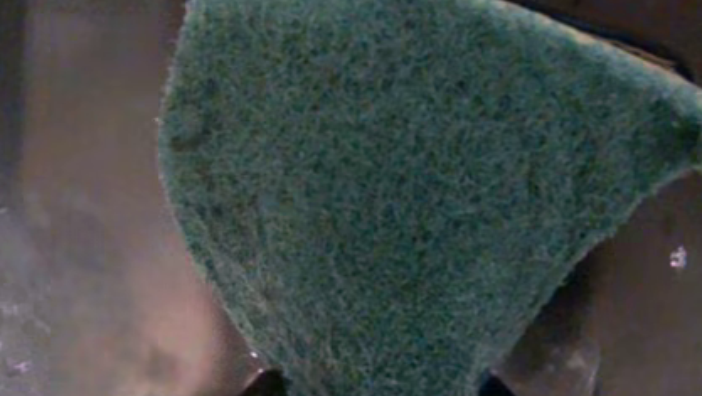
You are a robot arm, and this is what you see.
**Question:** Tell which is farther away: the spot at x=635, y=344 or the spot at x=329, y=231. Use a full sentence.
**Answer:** Ranking the spot at x=635, y=344 and the spot at x=329, y=231 by depth, the farther comes out as the spot at x=635, y=344.

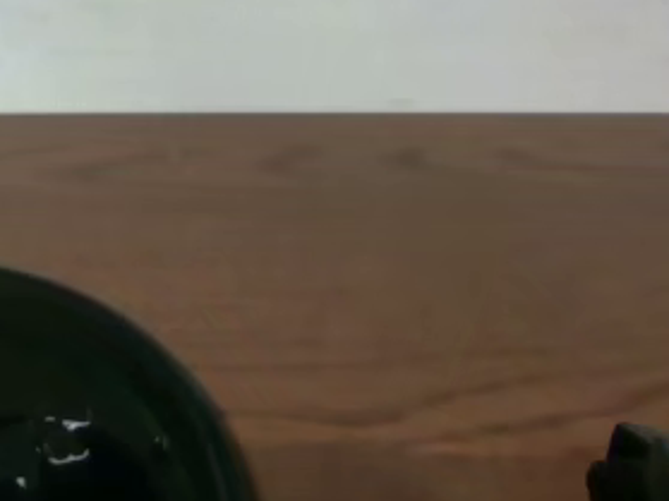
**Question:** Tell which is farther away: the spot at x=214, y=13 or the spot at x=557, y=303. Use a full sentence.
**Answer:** Ranking the spot at x=214, y=13 and the spot at x=557, y=303 by depth, the farther comes out as the spot at x=214, y=13.

